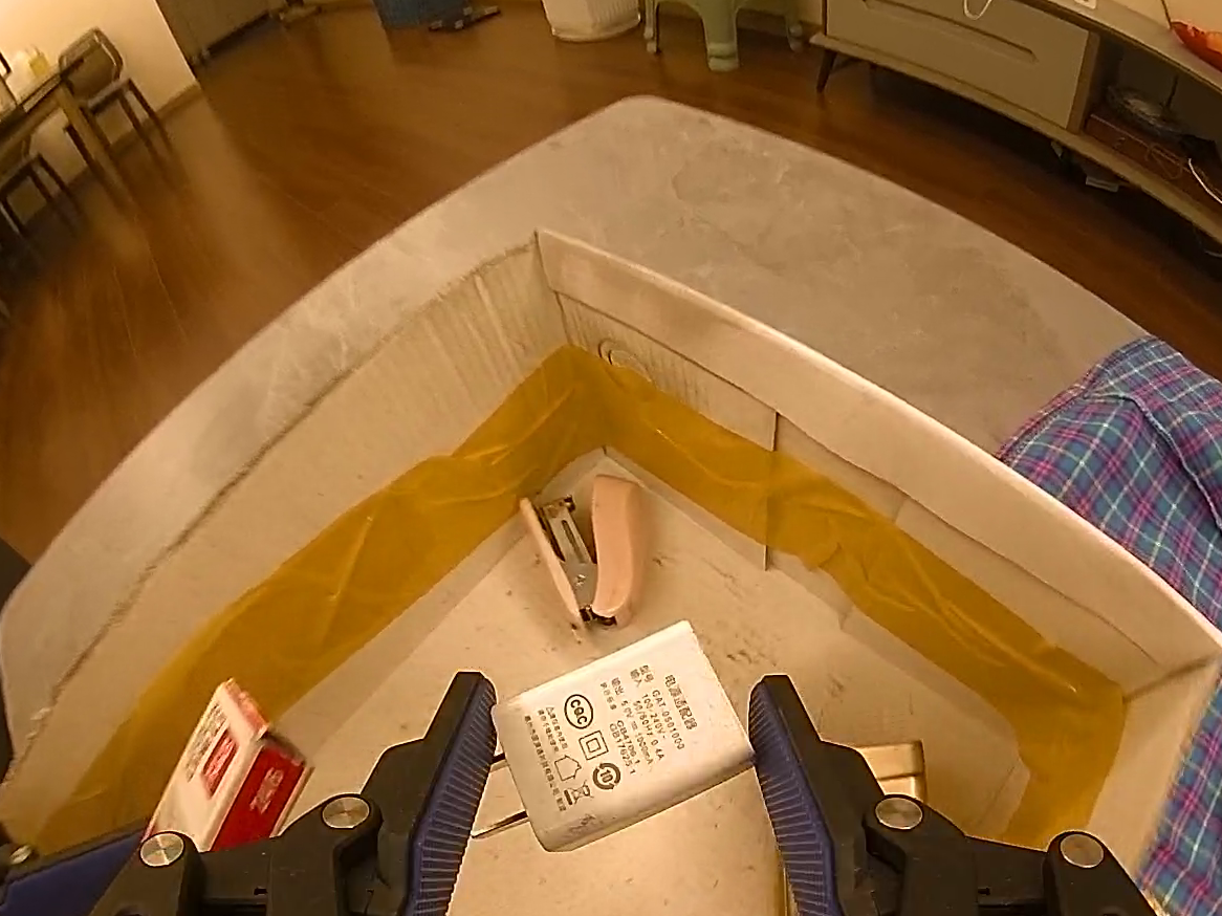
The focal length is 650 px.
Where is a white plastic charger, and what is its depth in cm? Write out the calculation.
Pixel: (623, 740)
Edges: (515, 787), (724, 692)
Size in the image = √((724 − 515)² + (787 − 692)²) = 230 px
Real size ≈ 4.0 cm
Depth = focal length × real size ÷ size in the image = 650 × 4.0 ÷ 230 = 11.3 cm
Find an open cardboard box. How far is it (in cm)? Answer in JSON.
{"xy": [989, 462], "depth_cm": 12.1}
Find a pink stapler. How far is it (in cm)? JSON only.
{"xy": [595, 561], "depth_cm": 24.1}
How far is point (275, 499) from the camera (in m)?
0.163
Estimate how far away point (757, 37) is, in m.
1.506
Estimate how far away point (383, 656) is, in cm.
24.0
